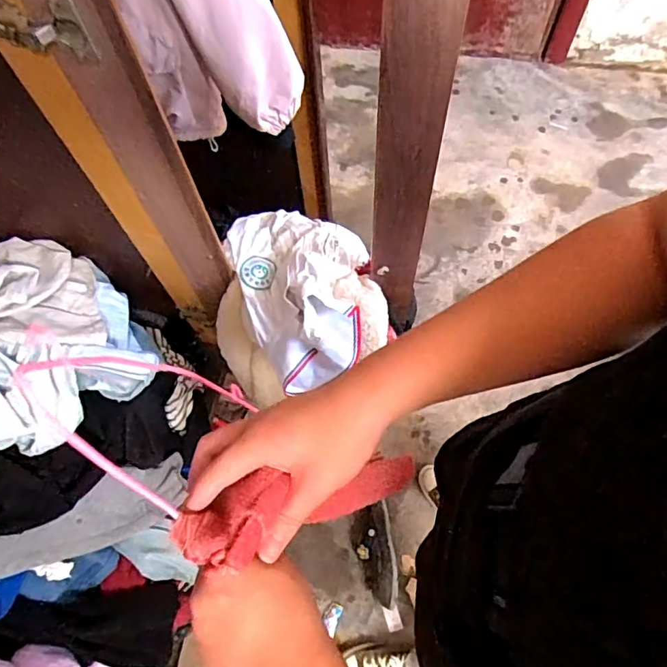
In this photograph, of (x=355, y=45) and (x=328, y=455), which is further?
(x=355, y=45)

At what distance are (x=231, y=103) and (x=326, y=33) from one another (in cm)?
156.4

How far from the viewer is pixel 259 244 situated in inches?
32.70

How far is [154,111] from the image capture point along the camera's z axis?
530mm

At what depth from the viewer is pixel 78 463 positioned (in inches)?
30.82

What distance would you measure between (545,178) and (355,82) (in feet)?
2.609

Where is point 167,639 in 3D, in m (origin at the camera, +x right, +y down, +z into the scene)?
(-0.282, 0.519, 0.877)

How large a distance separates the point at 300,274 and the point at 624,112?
1719 mm

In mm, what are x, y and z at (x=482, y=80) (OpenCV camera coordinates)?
(564, -957, 1957)

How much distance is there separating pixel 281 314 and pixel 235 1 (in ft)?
1.458

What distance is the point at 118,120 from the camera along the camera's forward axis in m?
0.535

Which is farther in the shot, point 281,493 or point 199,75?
point 199,75

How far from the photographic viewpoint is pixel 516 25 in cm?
187.8

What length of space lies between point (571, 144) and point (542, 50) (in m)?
0.421

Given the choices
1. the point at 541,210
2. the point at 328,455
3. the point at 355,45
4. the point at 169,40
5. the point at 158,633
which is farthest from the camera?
the point at 355,45

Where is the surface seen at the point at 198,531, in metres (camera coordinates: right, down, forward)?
(-0.094, 0.137, 0.359)

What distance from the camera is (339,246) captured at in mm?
809

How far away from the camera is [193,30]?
75.2 cm

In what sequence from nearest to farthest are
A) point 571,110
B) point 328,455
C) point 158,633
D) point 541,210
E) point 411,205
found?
point 328,455 → point 411,205 → point 158,633 → point 541,210 → point 571,110

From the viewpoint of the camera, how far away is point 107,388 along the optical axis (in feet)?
2.637

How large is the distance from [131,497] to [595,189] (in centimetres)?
165.9

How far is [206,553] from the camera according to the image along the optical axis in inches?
13.94

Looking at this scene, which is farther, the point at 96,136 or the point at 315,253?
the point at 315,253
